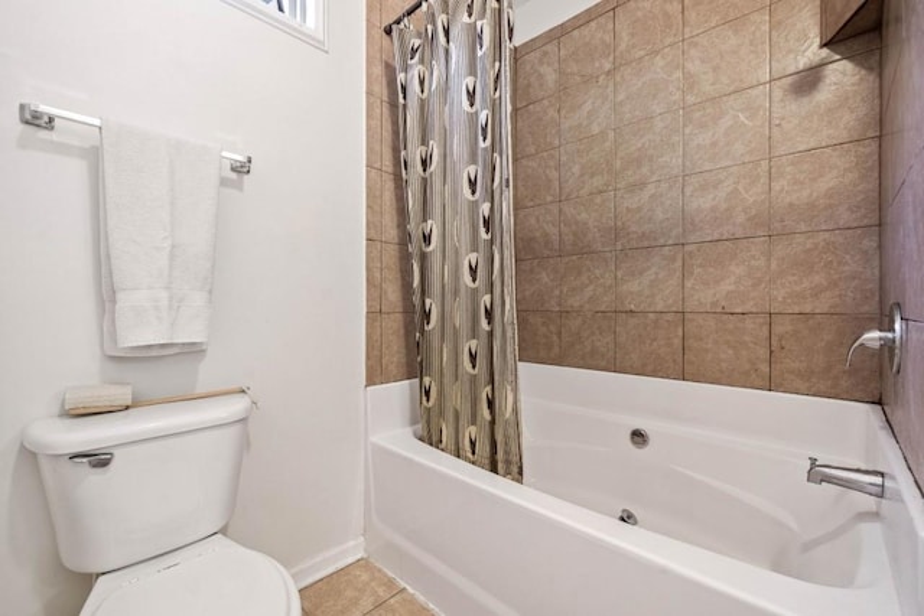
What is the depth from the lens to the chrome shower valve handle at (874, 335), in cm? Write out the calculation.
Edges: (895, 302), (895, 373)
Physical size across the line of sight ≈ 16.9 cm
Apparent size = 373 − 302 = 71 px
Focal length ≈ 420 px
Depth = focal length × physical size / apparent size = 420 × 16.9 / 71 = 100.0 cm
